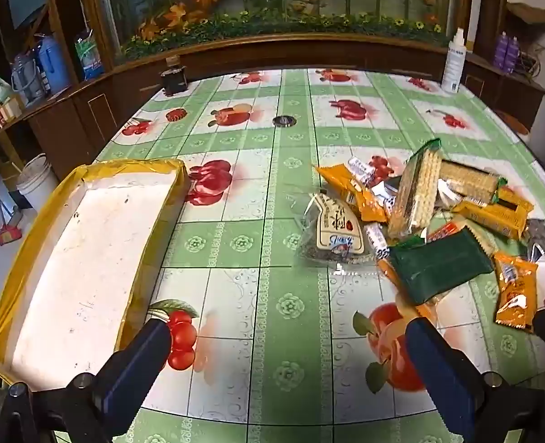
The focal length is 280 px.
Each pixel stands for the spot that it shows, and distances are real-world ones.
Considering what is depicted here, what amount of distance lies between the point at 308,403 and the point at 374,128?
392mm

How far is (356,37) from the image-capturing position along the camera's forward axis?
1045mm

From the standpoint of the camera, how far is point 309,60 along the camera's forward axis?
115.1cm

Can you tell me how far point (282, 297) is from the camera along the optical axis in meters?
0.227

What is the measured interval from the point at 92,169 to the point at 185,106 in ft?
0.878

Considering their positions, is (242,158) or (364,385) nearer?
(364,385)

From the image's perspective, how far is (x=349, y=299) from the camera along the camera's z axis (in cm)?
22.1

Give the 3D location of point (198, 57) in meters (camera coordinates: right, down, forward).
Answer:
(-0.356, -0.781, 1.129)

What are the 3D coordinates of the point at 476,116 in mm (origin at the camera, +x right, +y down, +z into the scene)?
(435, -238, 452)

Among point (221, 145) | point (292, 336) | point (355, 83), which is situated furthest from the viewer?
point (355, 83)

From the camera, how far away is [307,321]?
21.1cm

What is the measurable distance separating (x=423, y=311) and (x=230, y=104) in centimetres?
47.4

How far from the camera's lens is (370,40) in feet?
3.419

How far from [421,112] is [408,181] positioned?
1.005 ft

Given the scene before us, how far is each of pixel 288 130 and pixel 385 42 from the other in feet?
3.502

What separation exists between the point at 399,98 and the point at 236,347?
0.536 meters

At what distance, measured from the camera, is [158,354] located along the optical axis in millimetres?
93

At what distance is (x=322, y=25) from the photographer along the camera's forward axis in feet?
3.472

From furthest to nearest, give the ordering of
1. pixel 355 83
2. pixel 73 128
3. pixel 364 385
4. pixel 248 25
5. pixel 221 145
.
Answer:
pixel 73 128, pixel 248 25, pixel 355 83, pixel 221 145, pixel 364 385

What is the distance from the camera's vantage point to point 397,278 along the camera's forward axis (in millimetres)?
220

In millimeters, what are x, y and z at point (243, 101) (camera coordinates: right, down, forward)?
(-59, -233, 505)

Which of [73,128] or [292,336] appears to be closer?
[292,336]
